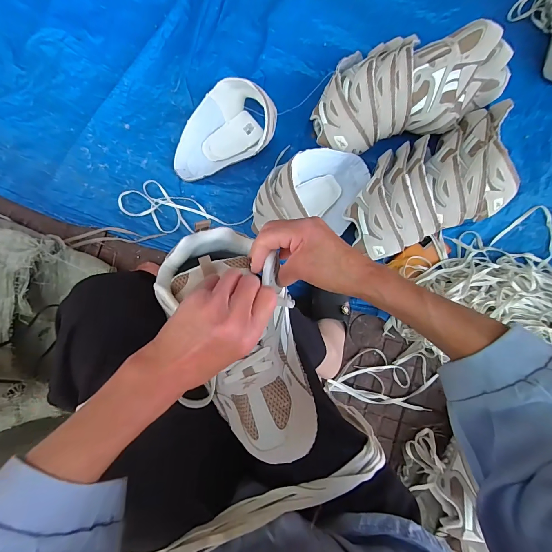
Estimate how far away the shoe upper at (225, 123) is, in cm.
67.6
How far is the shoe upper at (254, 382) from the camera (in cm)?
32.4
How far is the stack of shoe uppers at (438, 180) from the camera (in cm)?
62.6
